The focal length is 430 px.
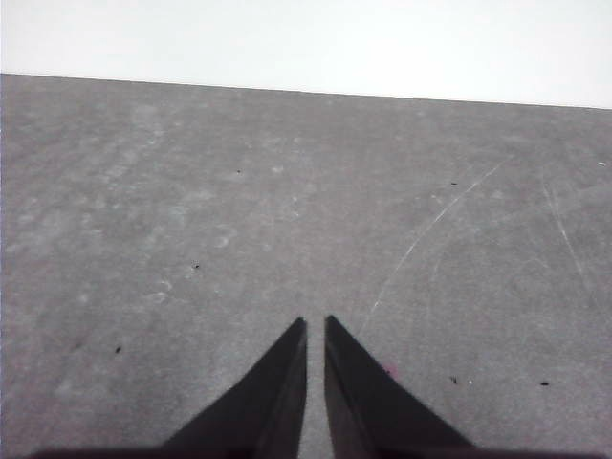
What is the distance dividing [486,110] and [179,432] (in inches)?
26.82

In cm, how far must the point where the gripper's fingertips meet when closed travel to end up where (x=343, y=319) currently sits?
16.4

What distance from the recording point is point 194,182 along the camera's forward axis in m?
0.42

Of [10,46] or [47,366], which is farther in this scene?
[10,46]

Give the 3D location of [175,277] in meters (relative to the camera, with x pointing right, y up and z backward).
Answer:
(-0.099, -0.035, -0.308)

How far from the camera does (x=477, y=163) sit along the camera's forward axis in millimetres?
495

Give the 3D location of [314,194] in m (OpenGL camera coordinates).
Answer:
(0.000, 0.033, -0.417)

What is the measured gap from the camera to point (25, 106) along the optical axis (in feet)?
1.86

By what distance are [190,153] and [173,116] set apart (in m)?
0.12

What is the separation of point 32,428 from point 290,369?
7.63 inches

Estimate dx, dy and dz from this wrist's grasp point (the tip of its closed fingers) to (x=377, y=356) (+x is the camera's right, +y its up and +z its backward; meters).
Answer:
(0.037, -0.047, -0.137)

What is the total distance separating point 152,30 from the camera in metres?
0.63

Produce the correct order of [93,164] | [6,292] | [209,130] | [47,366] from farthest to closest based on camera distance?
[209,130] > [93,164] > [6,292] > [47,366]

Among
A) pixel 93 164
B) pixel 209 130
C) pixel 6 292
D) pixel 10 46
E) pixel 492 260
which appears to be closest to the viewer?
pixel 6 292

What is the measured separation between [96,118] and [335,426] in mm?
556

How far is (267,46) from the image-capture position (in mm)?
641

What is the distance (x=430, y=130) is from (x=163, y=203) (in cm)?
35.9

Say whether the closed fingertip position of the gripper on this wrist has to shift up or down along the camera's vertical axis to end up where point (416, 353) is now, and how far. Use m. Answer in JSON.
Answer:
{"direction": "down", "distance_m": 0.047}

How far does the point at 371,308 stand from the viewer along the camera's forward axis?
0.29 metres

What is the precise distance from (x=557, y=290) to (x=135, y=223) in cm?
33.4

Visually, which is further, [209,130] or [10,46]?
[10,46]

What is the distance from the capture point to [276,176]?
44.3cm

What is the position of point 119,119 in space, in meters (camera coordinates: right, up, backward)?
(-0.245, 0.138, -0.547)

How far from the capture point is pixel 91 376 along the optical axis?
0.24 meters

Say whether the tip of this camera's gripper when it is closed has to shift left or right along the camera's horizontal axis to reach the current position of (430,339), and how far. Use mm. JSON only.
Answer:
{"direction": "right", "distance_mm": 73}

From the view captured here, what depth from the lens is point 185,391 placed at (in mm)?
235
